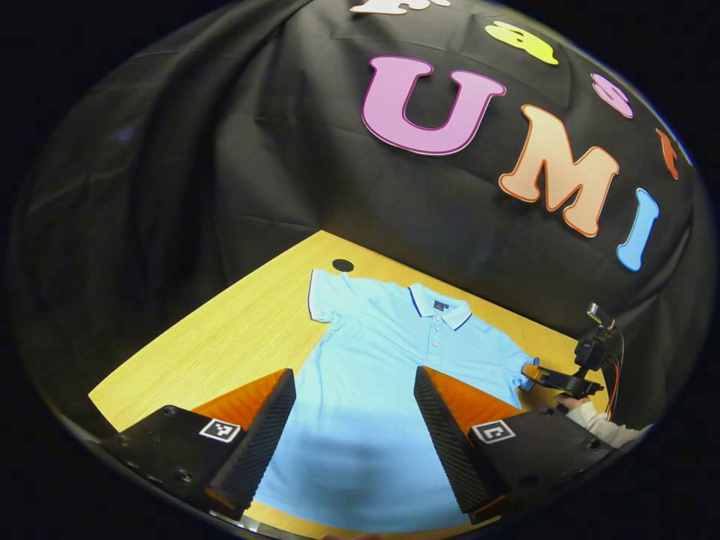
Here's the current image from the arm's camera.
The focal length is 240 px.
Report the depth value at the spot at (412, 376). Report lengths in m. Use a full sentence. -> The estimated depth of the spot at (412, 376) from the camera is 0.341 meters.
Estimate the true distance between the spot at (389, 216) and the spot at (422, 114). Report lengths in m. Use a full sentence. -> From the spot at (389, 216) to the spot at (422, 114) it is 0.295 meters.
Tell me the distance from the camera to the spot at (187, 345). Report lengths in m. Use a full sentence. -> Relative to the camera, the spot at (187, 345) sits at a depth of 0.271 meters.
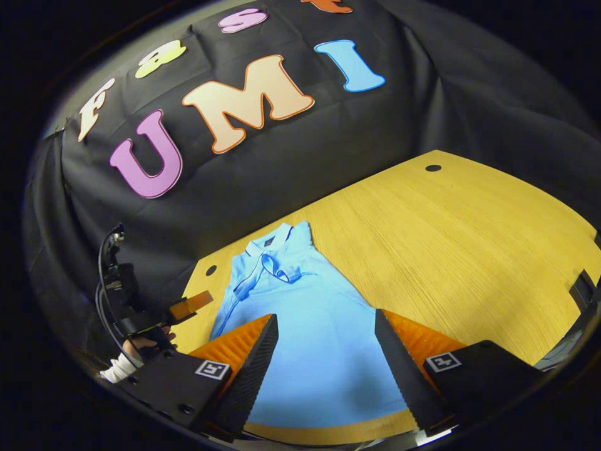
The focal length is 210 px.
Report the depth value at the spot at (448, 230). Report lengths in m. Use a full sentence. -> The estimated depth of the spot at (448, 230) from the camera is 0.326 meters.
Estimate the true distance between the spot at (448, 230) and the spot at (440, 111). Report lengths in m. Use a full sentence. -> From the spot at (448, 230) to the spot at (440, 111) it is 0.684 meters.
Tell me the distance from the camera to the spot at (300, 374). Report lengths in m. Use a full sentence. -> Relative to the camera, the spot at (300, 374) sits at a depth of 0.227 meters.
